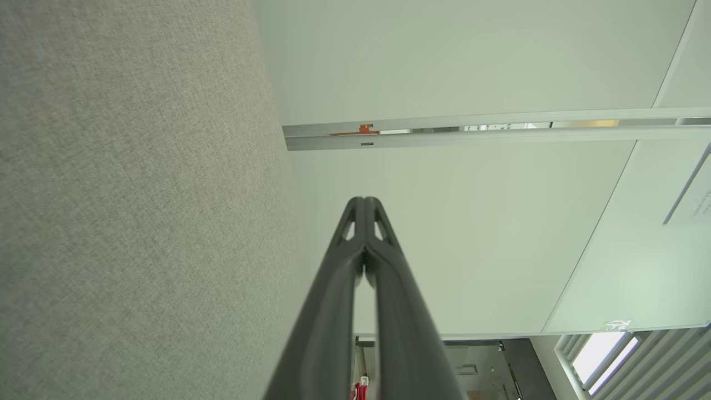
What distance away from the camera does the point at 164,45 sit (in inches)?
7.23

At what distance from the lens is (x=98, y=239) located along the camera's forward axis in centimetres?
13.9

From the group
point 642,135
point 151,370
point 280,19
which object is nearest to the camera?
point 151,370

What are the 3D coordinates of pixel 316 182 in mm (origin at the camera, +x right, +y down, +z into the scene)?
(-122, -28, 843)

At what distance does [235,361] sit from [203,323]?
2.79 inches

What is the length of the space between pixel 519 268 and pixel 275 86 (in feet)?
3.262

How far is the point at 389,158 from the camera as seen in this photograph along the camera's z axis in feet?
2.573

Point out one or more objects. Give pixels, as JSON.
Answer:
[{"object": "red garment", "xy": [360, 390]}]

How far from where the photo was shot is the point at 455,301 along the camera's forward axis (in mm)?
1085

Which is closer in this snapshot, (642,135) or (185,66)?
(185,66)

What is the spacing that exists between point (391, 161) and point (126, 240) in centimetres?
68.6

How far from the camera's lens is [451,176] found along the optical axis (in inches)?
31.73

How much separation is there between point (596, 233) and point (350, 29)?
3.113ft

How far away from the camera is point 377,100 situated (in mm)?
695

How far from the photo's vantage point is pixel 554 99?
663 millimetres

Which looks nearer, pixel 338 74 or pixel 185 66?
pixel 185 66

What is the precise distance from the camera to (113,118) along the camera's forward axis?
0.148 m

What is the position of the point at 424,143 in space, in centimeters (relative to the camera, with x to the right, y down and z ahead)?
(19.2, -13.5, 75.4)
